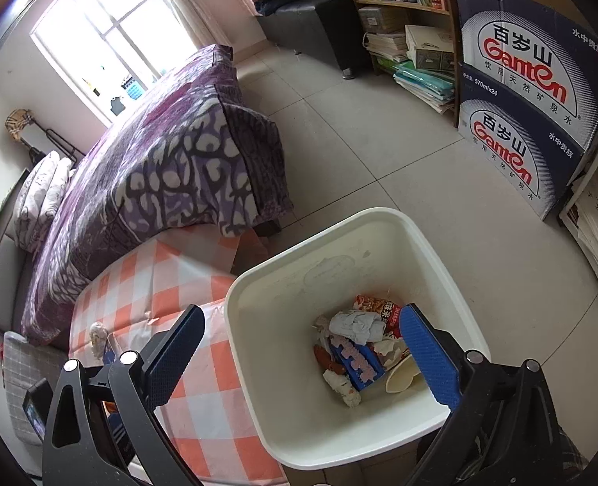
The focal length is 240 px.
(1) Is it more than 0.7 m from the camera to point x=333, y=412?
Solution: no
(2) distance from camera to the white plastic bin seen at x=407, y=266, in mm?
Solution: The depth is 267 mm.
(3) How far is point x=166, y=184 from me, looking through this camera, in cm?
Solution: I'd say 36.6 cm.
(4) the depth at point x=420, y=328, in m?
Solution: The depth is 0.086 m.
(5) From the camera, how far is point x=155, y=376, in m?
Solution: About 0.061 m.
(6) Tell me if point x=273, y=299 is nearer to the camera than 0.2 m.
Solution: no
